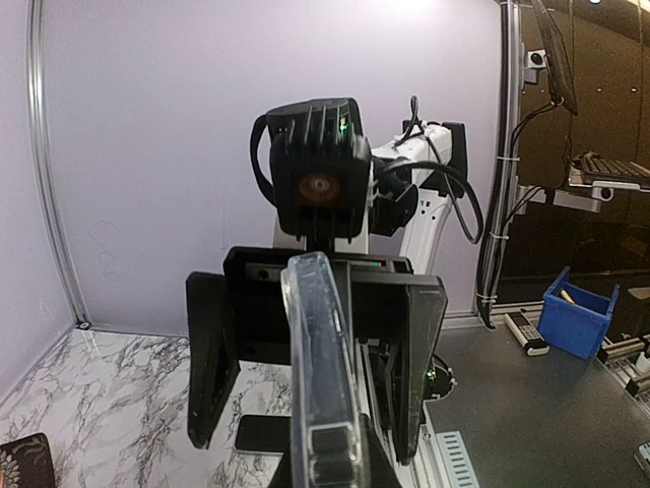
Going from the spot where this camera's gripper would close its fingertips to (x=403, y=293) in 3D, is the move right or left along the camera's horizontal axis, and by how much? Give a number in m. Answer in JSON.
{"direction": "right", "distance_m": 0.034}

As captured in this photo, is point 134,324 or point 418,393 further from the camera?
point 134,324

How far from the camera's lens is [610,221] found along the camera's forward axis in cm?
235.1

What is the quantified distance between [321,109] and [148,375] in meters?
0.623

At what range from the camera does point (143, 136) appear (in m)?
0.600

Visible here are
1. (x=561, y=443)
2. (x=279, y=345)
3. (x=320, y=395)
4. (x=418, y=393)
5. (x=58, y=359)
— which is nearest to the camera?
(x=320, y=395)

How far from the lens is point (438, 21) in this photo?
1.732 feet

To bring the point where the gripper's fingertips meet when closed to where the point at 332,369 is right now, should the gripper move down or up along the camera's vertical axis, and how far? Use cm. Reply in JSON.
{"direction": "up", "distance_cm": 2.5}

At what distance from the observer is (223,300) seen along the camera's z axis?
0.523ft

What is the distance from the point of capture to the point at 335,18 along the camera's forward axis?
53.0 centimetres

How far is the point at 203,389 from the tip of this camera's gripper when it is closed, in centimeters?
6.4

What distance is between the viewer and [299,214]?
15.3 cm

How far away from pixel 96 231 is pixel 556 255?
9.854 ft

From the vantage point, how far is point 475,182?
0.644m

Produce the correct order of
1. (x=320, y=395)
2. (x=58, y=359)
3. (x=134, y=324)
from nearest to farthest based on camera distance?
(x=320, y=395) < (x=58, y=359) < (x=134, y=324)

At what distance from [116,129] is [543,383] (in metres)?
0.976

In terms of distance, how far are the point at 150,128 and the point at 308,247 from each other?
59.4 centimetres

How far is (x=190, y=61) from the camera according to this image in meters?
0.551

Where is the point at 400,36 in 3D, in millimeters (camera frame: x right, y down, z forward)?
(128, -396, 541)

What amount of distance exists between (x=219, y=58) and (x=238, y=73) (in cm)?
4.9

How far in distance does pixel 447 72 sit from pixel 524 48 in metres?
0.175

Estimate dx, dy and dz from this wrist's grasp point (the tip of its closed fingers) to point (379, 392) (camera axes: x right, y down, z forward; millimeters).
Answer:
(68, 152, 371)

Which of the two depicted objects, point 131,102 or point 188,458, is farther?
point 131,102

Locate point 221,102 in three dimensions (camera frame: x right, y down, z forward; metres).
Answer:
(-0.206, -0.280, 0.584)

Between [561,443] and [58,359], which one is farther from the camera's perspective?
[58,359]

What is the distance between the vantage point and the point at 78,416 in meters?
0.433

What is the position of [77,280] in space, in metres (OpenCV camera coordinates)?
(-0.652, 0.075, 0.714)
